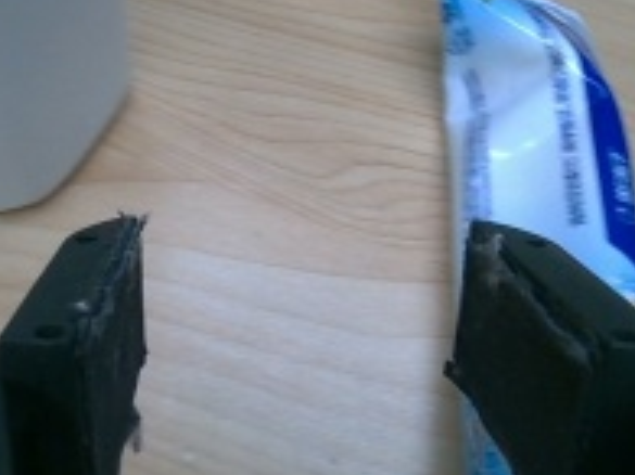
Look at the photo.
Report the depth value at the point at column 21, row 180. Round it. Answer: 7 inches.
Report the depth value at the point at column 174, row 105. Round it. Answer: 8 inches.
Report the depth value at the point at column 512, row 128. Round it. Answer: 8 inches.
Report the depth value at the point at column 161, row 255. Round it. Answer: 7 inches.
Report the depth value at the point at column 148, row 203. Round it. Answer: 8 inches.
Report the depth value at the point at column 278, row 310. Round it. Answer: 7 inches.
